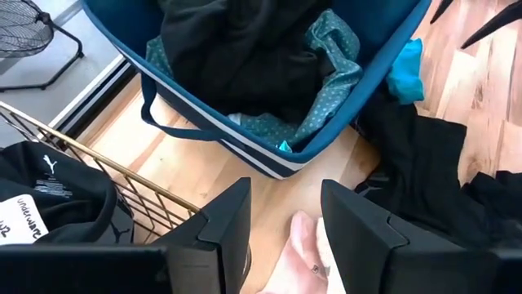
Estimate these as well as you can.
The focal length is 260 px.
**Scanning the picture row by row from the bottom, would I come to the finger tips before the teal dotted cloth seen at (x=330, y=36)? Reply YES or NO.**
YES

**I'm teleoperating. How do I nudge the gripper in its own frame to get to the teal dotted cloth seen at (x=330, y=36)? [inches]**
Right 3.0 inches / up 3.0 inches / forward 10.6 inches

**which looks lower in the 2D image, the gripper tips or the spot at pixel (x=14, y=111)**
The gripper tips

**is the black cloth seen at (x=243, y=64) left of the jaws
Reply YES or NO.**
YES

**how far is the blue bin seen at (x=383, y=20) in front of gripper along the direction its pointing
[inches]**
11.3 inches

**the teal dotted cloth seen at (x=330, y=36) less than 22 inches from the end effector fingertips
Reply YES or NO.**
YES

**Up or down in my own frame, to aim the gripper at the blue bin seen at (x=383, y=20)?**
Up

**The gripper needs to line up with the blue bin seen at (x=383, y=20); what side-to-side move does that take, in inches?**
Right 5.8 inches

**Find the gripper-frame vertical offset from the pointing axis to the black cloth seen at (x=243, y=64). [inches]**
Up 1.7 inches

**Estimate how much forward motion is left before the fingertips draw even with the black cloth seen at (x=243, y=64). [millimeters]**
207 millimeters

